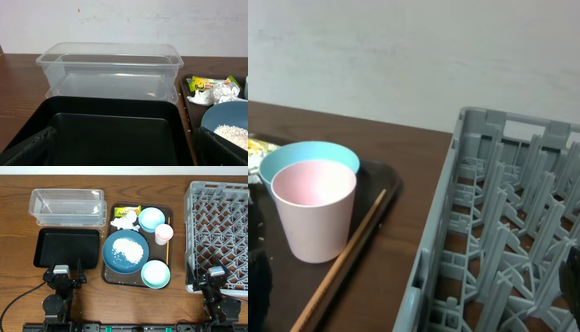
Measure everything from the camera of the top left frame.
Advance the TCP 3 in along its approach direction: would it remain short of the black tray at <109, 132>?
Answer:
yes
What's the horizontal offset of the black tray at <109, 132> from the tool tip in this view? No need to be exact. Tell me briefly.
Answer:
Estimate: 1 in to the left.
